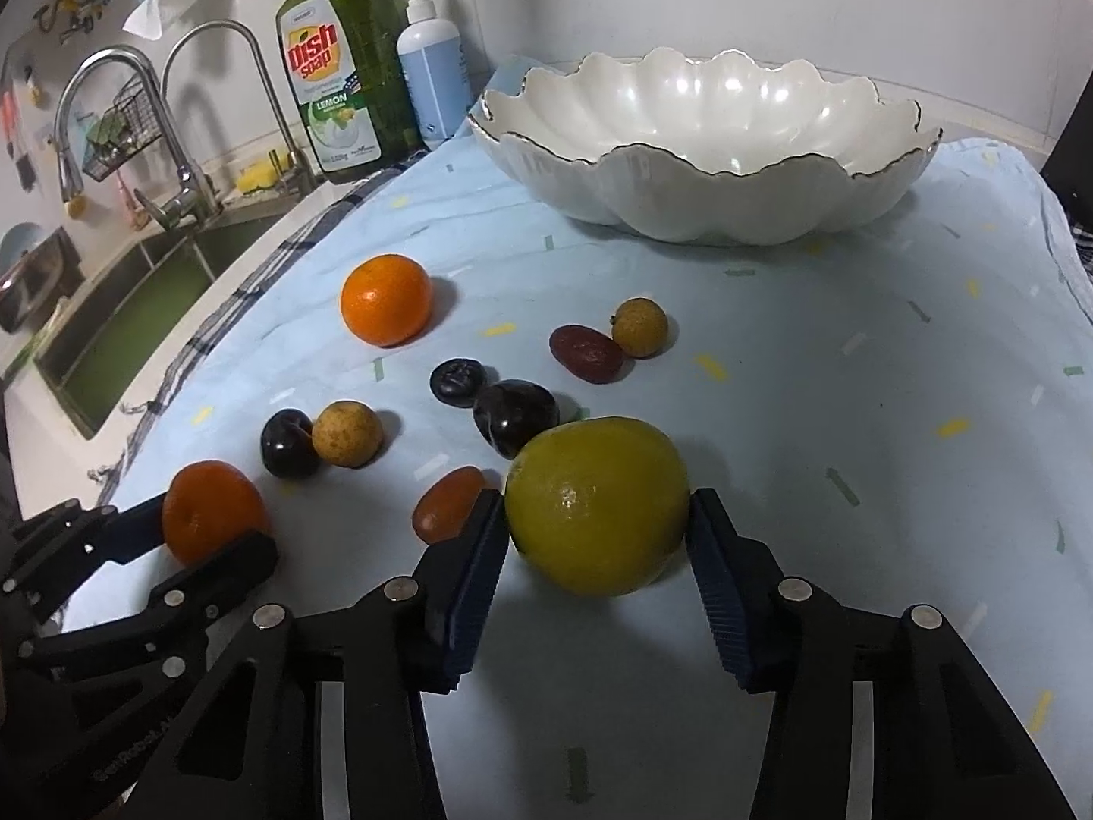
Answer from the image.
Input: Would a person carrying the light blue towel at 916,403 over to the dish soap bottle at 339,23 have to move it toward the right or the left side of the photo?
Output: left
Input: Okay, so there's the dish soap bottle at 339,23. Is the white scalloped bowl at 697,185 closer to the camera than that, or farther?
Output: closer
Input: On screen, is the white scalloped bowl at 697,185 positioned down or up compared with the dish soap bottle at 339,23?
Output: down
